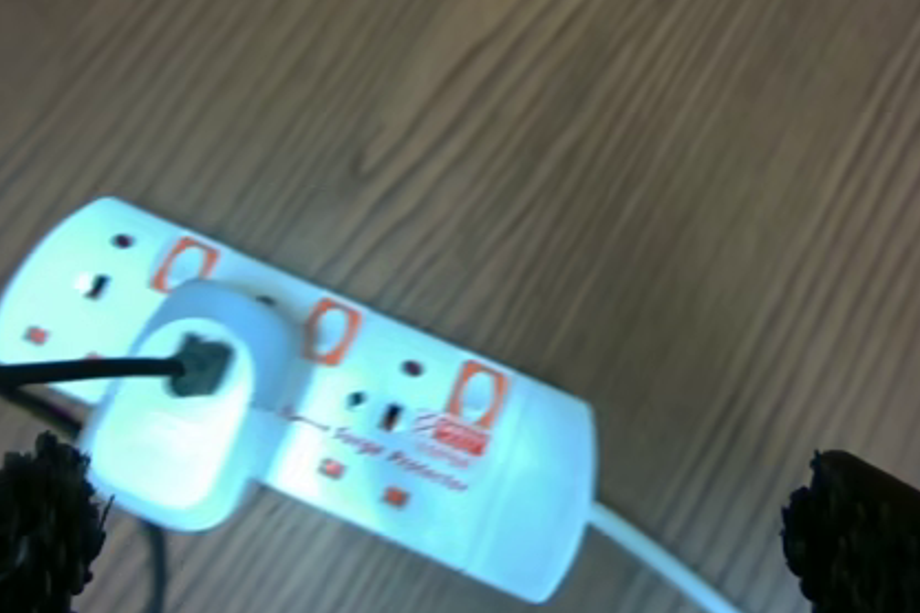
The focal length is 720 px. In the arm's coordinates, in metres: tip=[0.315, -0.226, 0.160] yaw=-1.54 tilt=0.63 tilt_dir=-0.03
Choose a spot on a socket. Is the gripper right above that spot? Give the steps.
Socket: pixel (435, 439)
Going straight down, the gripper lands at: (444, 417)
Offset right in the picture ~ -0.003 m
Offset up in the picture ~ -0.007 m
Picture right, in the arm's axes = (cos(yaw), sin(yaw)) = (cos(-1.54), sin(-1.54)) = (0.031, -1.000)
Picture up, in the arm's axes = (-sin(yaw), cos(yaw)) = (1.000, 0.031)
Move = offset right * picture right + offset up * picture up = -0.003 * (0.031, -1.000) + (-0.007) * (1.000, 0.031) = (-0.007, 0.003) m
New position = tip + move = (0.315, -0.226) + (-0.007, 0.003) = (0.308, -0.223) m
Distance to move = sqrt((-0.007)**2 + 0.003**2) = 0.008 m
Lined up (within 0.02 m)? 0.008 < 0.02, so yes
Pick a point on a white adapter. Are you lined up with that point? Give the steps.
White adapter: pixel (193, 409)
Going straight down, the gripper lands at: (444, 417)
Offset right in the picture ~ -0.071 m
Offset up in the picture ~ 0.004 m
Picture right, in the arm's axes = (cos(yaw), sin(yaw)) = (cos(-1.54), sin(-1.54)) = (0.031, -1.000)
Picture up, in the arm's axes = (-sin(yaw), cos(yaw)) = (1.000, 0.031)
Move = offset right * picture right + offset up * picture up = -0.071 * (0.031, -1.000) + 0.004 * (1.000, 0.031) = (0.002, 0.071) m
New position = tip + move = (0.315, -0.226) + (0.002, 0.071) = (0.317, -0.155) m
Distance to move = sqrt(0.002**2 + 0.071**2) = 0.071 m
Lined up (within 0.02 m)? 0.071 >= 0.02, so no
